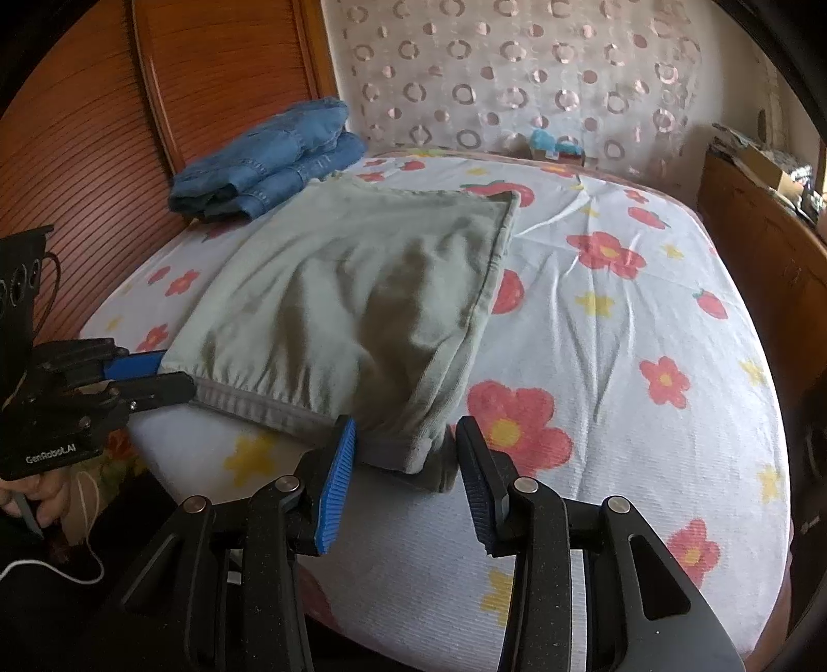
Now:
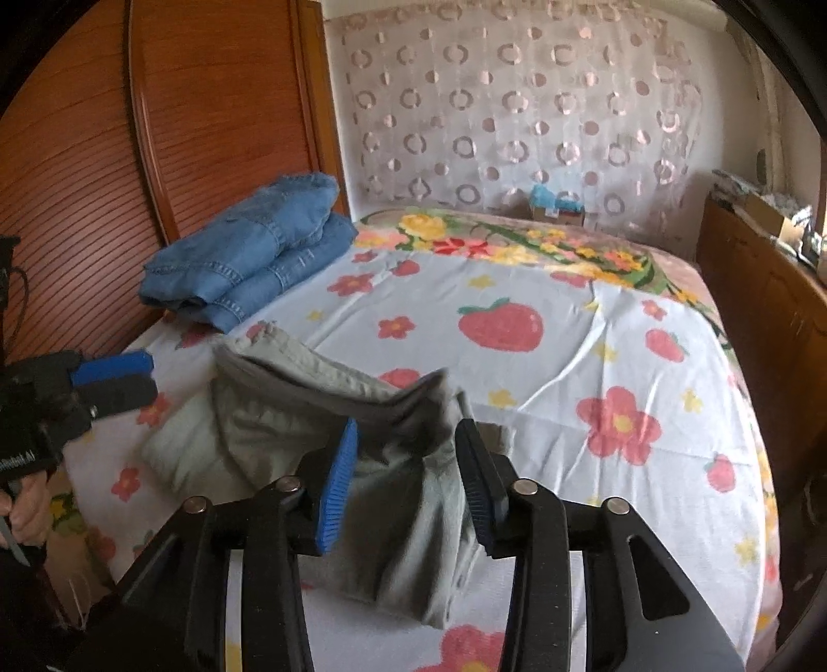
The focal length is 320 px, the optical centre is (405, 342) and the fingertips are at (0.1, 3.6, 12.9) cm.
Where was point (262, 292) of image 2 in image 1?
[285, 185]
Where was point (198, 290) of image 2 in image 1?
[231, 179]
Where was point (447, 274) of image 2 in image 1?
[447, 167]
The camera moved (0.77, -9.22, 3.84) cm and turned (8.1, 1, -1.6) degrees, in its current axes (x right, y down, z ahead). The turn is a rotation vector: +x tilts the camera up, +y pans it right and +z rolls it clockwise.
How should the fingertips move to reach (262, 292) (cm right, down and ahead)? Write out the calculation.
Match in image 1: (285, 185)
Lens distortion: too large to triangulate
Estimated depth ≈ 32.3 cm
Right of the camera ≈ -15.6 cm
Down from the camera ≈ -5.6 cm
From the fingertips = (right, down, depth) - fingertips = (-15.6, -5.6, 32.3) - (0.1, 3.6, 12.9) = (-15.7, -9.2, 19.4) cm
Between the fingers? no
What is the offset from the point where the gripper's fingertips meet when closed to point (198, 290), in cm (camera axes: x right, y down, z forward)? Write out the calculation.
Match in image 1: (231, 179)
Lens distortion: too large to triangulate
Estimated depth ≈ 25.9 cm
Right of the camera ≈ -19.9 cm
Down from the camera ≈ -5.0 cm
From the fingertips = (right, down, depth) - fingertips = (-19.9, -5.0, 25.9) - (0.1, 3.6, 12.9) = (-20.0, -8.6, 13.0) cm
Between the fingers? no
